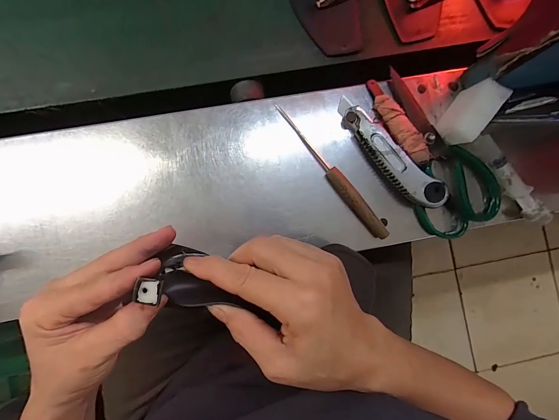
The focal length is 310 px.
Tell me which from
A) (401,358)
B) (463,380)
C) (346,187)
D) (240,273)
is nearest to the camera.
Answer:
(240,273)

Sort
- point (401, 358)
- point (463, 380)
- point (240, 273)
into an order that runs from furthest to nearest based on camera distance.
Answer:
point (463, 380) → point (401, 358) → point (240, 273)

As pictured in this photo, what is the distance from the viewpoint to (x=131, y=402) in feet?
1.218

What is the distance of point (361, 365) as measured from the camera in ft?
0.656

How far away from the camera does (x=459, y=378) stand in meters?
0.271

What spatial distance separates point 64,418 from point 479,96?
478 mm

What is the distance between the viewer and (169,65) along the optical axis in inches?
14.86

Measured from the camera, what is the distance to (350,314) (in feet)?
0.674

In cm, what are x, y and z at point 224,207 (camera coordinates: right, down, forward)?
(-6.3, -0.3, 35.6)

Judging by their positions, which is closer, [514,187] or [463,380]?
[463,380]

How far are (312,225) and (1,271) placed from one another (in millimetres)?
348

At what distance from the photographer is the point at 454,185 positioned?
375mm

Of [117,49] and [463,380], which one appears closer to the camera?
[463,380]

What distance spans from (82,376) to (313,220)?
9.86 inches

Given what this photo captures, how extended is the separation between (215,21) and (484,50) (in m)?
0.310

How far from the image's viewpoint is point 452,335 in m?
1.220

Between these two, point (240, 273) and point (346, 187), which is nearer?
point (240, 273)

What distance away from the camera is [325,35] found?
39.2cm

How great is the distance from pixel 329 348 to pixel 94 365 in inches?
6.05

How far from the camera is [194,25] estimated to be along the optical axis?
374 mm

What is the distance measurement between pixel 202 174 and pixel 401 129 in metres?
0.233

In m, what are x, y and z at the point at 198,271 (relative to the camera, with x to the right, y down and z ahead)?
(-0.054, 0.041, 0.205)

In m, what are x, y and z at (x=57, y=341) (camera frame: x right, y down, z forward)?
(-0.146, 0.086, 0.202)
